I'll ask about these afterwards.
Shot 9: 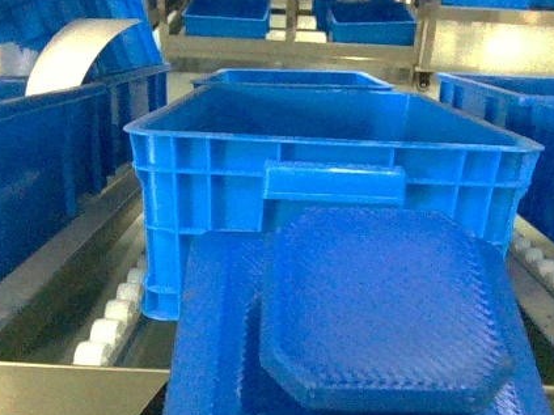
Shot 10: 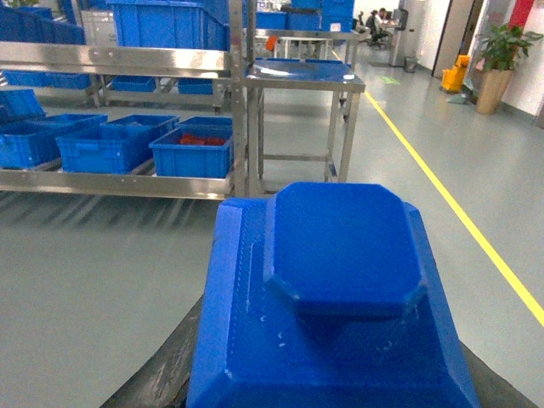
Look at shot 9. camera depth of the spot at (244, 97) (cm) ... 80
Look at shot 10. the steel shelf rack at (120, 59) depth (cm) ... 132
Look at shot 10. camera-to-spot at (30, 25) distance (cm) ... 165
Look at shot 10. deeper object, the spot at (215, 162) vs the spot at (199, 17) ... spot at (215, 162)
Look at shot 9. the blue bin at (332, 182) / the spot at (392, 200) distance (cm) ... 5
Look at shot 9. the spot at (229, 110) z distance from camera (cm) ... 80
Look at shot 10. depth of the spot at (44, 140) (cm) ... 175
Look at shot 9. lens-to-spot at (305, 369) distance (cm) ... 6
